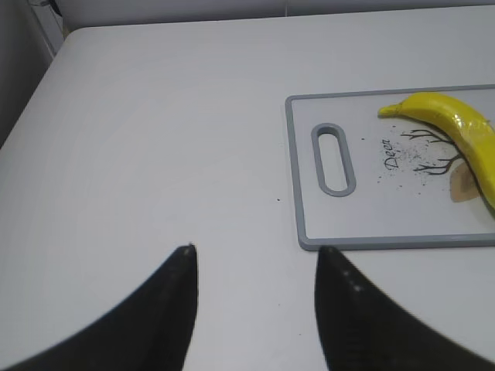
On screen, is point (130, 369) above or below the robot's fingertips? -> below
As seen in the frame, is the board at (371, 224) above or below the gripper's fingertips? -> above
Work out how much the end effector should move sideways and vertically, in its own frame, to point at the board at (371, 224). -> 11.8cm to the right, 10.7cm down
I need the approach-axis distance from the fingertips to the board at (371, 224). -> about 23.8cm
